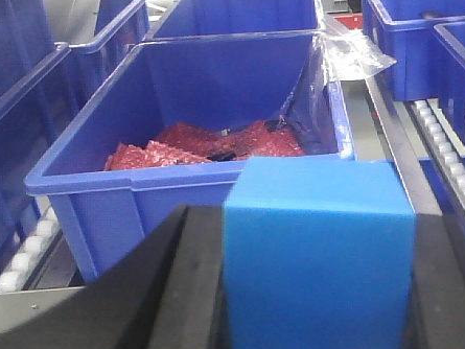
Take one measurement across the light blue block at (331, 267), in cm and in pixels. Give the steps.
Physical span ≈ 3.3 cm
Edge pixels: (225, 267), (412, 267)
Apparent span = 412 - 225 = 187 px
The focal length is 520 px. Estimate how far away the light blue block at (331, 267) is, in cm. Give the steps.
Depth = focal length · physical span / apparent span = 520 · 3.3 / 187 = 9.2 cm
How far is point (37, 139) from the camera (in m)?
0.82
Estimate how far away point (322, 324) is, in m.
0.10
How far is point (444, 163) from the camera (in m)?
0.84
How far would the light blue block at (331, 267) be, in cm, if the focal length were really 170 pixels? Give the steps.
Depth = focal length · physical span / apparent span = 170 · 3.3 / 187 = 3.0 cm
